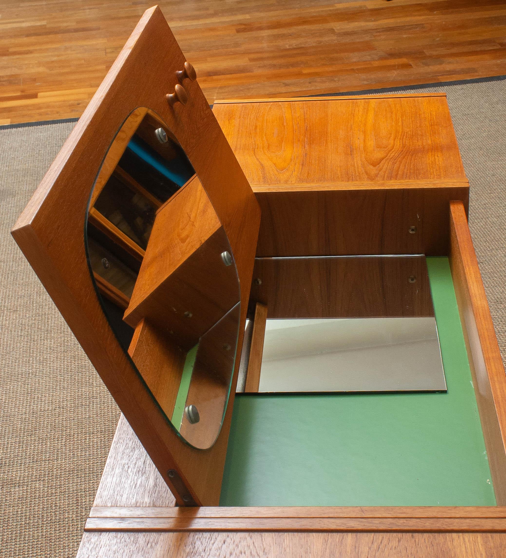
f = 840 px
> Quick question, how long is the hinged desk lid near (152, 254)? Report lengths in millimetres. Roughly is fine.
close to 506 millimetres
> What size is the oval mirror near (165, 275) along its longest edge? Report lengths in millimetres. Roughly is fine.
361 millimetres end to end.
